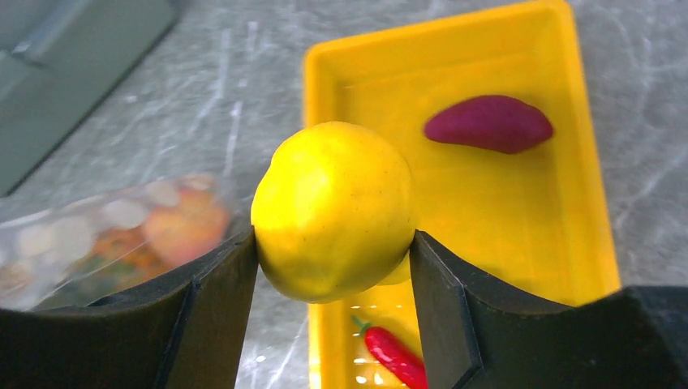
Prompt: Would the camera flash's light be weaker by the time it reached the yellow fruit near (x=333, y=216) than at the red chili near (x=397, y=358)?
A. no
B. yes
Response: A

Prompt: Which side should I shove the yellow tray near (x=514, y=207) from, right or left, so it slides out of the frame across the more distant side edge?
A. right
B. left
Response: A

